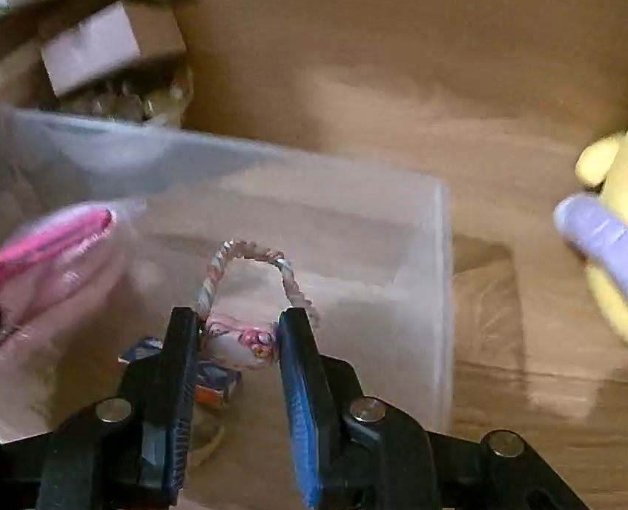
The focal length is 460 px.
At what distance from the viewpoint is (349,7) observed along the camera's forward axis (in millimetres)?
260

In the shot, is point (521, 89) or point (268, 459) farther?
point (521, 89)

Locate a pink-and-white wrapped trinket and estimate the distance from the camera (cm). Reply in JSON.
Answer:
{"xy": [247, 346], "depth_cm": 12.0}

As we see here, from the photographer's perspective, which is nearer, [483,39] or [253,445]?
[253,445]

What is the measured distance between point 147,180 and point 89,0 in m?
0.123

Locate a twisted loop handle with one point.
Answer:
[243, 251]

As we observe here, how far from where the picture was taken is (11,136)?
22.3cm

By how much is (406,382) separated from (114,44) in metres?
0.243

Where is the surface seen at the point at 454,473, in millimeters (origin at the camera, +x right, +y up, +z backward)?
(27, -39, -74)

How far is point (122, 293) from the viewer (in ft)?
0.749

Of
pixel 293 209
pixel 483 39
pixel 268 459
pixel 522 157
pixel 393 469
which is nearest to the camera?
pixel 393 469

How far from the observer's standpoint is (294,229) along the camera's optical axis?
0.235 m

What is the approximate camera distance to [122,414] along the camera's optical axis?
0.247 ft

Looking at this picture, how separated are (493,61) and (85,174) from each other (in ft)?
0.868

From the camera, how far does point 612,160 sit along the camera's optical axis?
0.261 meters

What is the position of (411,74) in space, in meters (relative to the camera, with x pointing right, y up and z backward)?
(0.069, 0.117, -0.284)

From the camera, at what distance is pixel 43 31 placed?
0.208m

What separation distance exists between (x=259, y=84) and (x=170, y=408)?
0.273m

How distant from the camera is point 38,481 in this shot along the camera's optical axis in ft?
0.203
